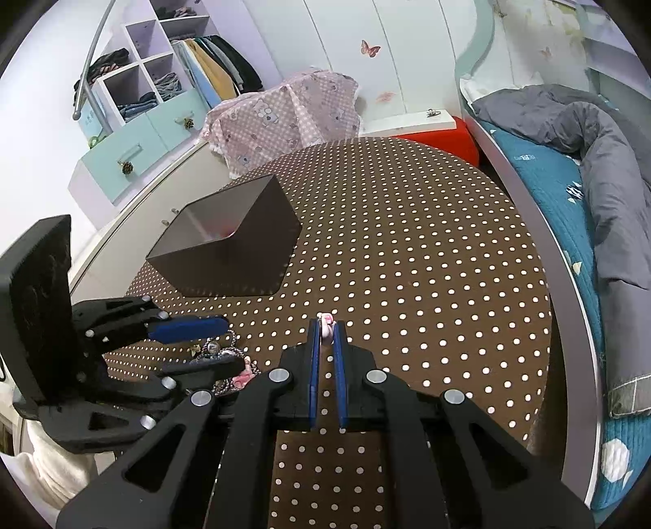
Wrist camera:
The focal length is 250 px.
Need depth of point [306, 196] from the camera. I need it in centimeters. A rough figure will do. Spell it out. thirty-one centimetres
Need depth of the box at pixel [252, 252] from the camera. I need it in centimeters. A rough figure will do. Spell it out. eighteen centimetres
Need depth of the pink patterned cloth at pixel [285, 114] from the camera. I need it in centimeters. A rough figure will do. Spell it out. eighty-seven centimetres
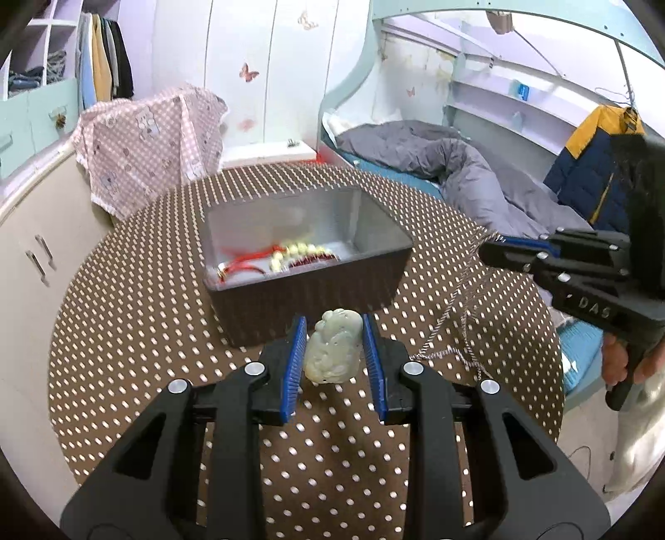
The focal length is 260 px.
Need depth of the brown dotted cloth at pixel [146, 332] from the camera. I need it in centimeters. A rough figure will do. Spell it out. sixteen centimetres
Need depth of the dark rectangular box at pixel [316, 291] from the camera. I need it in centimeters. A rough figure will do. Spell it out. sixteen centimetres
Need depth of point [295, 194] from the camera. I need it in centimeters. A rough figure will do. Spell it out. twenty-one centimetres
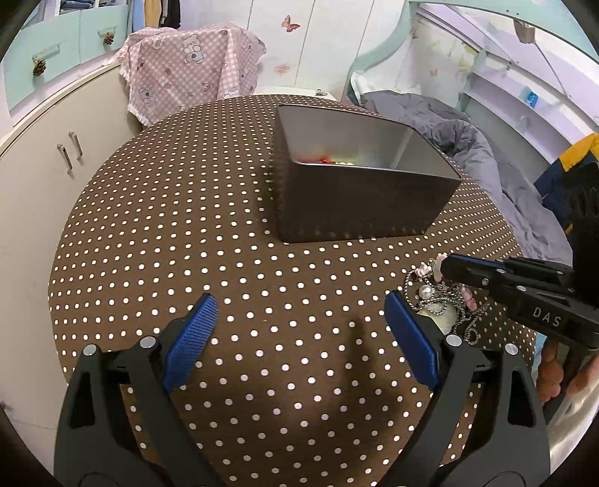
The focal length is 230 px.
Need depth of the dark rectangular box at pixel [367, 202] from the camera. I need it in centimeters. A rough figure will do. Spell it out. fifteen centimetres
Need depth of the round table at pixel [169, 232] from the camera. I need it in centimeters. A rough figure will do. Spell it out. fifteen centimetres
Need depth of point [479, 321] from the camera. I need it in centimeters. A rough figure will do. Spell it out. fourteen centimetres
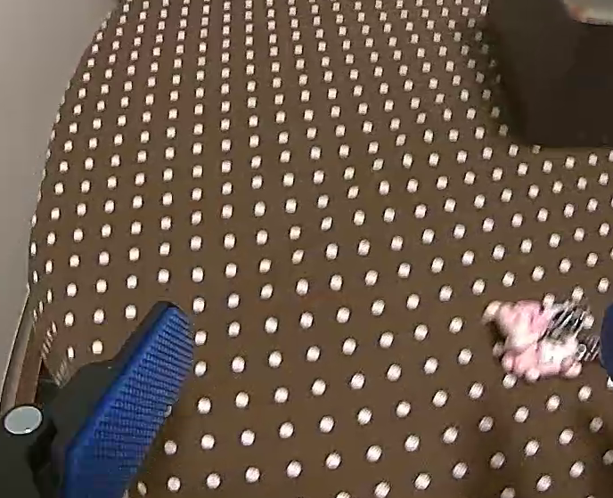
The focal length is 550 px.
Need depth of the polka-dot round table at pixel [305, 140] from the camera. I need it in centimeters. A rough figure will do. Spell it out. twenty-two centimetres
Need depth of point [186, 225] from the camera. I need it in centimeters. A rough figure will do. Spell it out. twenty centimetres
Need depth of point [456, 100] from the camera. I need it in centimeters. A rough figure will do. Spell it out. twenty-three centimetres
